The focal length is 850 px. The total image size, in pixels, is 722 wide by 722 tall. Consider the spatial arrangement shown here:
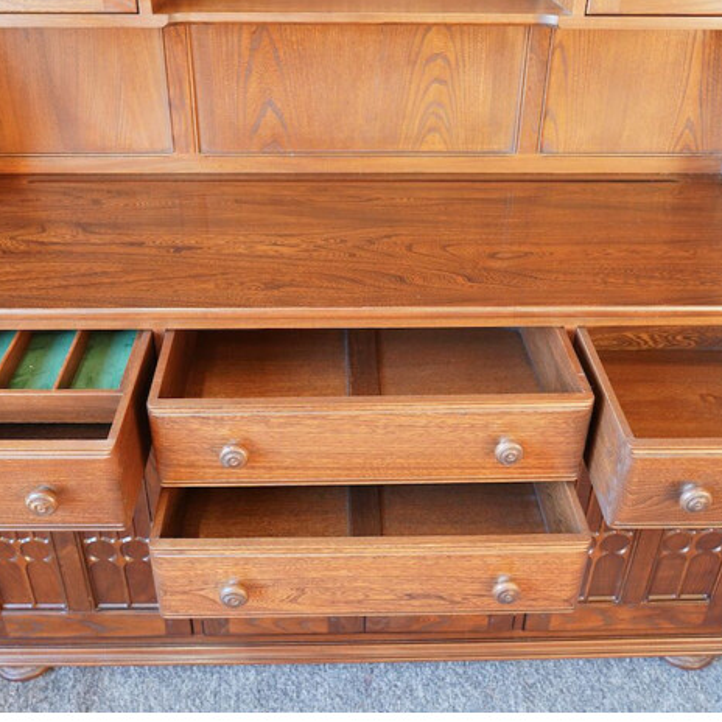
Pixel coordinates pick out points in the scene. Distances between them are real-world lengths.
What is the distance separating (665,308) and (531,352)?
0.76 feet

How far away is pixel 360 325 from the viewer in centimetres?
119

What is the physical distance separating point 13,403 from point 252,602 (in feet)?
1.45

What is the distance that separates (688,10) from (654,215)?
1.13 feet

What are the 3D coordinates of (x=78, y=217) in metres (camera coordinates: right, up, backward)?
(-0.47, 0.24, -1.40)

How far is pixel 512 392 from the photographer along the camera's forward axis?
1.30 meters

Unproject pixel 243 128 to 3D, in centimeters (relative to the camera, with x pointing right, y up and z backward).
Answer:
(-21, 42, -150)

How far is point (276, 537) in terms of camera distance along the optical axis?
1261 mm

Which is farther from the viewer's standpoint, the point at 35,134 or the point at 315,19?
the point at 35,134

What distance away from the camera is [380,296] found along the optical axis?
1205 millimetres

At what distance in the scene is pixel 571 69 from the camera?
145cm

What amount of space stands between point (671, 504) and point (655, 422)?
0.18 meters

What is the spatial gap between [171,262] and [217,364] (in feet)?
0.61

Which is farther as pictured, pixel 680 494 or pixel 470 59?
pixel 470 59

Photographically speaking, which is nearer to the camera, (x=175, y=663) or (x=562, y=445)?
(x=562, y=445)

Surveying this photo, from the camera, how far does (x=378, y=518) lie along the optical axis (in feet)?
4.47

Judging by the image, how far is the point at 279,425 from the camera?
1.16 meters

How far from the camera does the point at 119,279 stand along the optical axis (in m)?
1.24

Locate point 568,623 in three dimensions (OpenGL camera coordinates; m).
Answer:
(0.36, -0.46, -1.54)

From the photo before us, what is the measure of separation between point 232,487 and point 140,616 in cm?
30

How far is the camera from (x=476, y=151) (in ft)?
5.03
